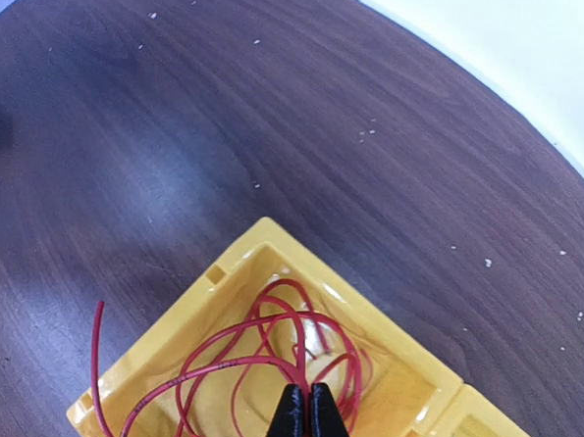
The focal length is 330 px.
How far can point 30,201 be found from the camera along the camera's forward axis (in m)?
0.233

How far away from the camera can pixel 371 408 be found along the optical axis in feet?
0.571

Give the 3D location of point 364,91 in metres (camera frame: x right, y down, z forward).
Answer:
(0.062, -0.109, 0.268)

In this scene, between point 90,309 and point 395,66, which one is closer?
point 90,309

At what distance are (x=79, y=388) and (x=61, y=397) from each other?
2.1 cm

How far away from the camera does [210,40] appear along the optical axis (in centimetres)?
29.0

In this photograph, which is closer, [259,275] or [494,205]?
[259,275]

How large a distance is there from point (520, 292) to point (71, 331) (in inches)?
13.44

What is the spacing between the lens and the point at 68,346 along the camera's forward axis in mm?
195

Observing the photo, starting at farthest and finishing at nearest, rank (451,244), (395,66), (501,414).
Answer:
1. (395,66)
2. (451,244)
3. (501,414)

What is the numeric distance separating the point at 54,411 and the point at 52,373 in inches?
1.17

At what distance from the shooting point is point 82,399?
0.385 feet

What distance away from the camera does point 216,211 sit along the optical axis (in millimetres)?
231

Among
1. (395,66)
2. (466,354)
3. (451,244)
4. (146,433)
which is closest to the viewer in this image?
(146,433)

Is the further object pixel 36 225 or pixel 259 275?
pixel 36 225

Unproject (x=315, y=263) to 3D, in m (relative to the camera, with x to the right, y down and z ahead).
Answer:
(0.010, 0.019, 0.140)

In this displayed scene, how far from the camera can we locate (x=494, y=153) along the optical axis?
251 millimetres

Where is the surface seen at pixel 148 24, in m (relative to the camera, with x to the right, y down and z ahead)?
(-0.160, -0.216, 0.303)

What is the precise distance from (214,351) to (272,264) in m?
0.084

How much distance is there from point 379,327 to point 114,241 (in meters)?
0.194

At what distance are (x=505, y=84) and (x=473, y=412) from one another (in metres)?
0.315

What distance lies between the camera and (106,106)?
10.42 inches

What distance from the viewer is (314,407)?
0.250 ft
